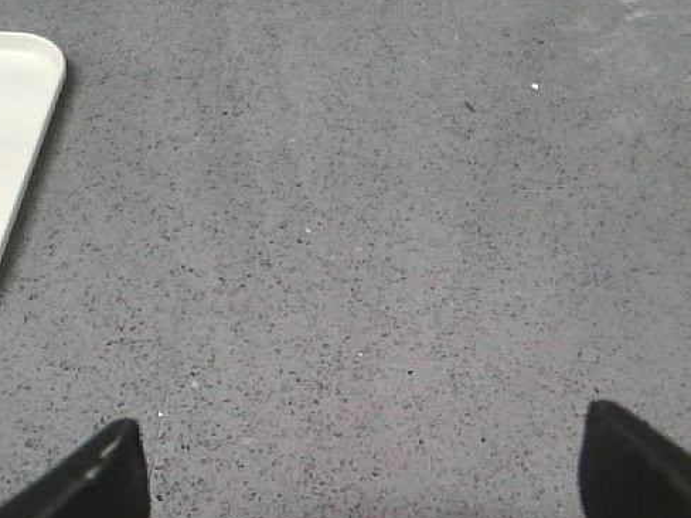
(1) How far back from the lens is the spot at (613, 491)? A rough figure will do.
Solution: Maybe 4 in.
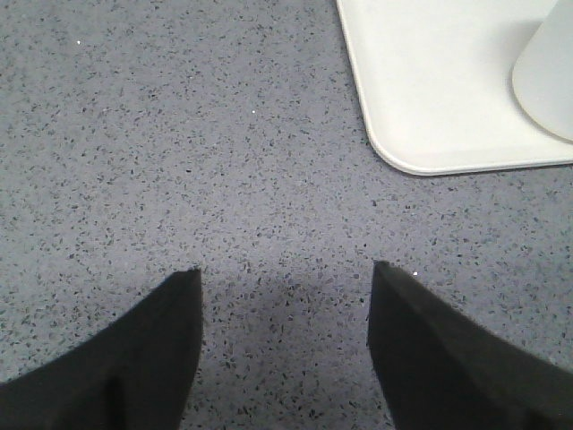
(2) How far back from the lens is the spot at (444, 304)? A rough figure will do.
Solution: Maybe 4 in.
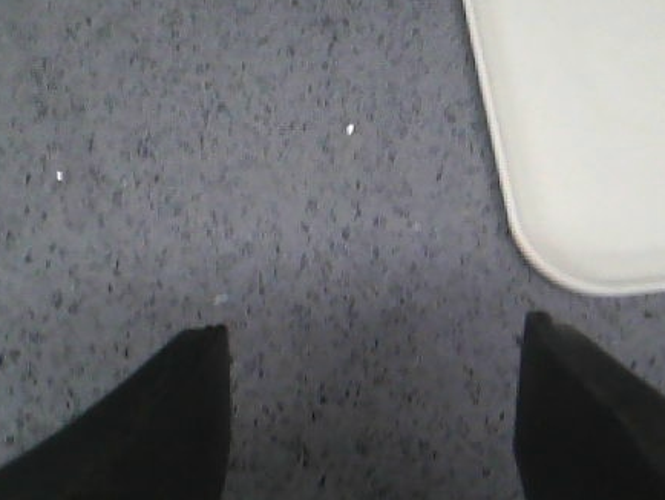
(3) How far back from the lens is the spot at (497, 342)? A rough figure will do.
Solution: Maybe 11 in.
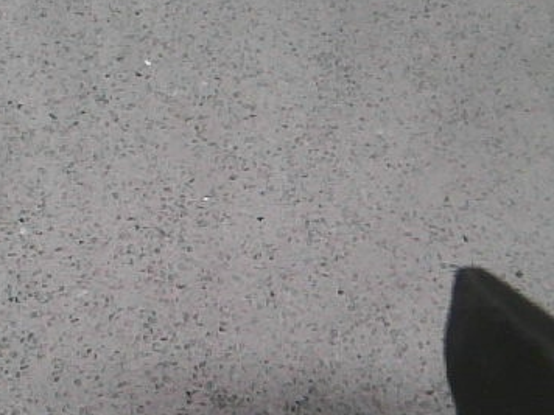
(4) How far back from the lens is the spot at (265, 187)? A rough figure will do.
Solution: Maybe 14 in.
